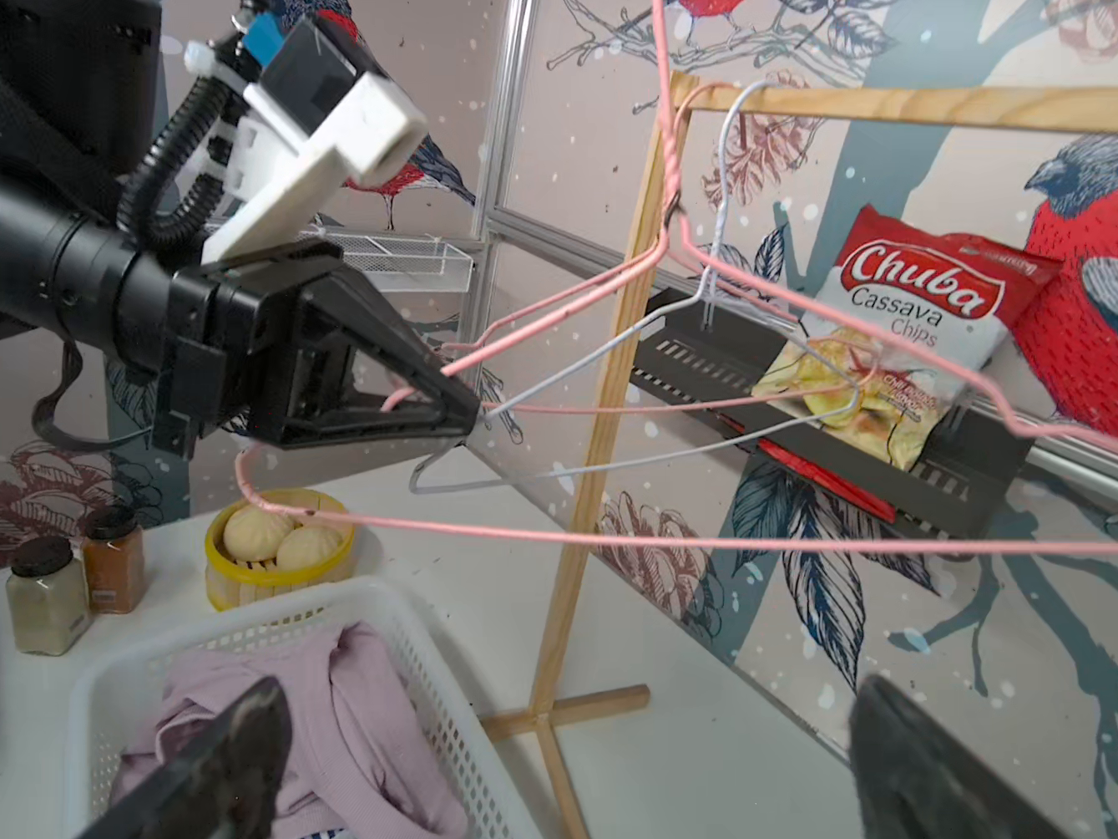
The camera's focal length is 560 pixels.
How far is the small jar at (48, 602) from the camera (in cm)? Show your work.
Actual size ≈ 11.3 cm
Edges: (38, 538), (57, 655)
Size in the image = √((57 - 38)² + (655 - 538)²) = 119 px
Distance = focal length × actual size / size in the image = 560 × 11.3 / 119 = 53.2 cm
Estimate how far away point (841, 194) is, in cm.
64.2
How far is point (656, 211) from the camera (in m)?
0.424
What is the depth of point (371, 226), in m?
0.869
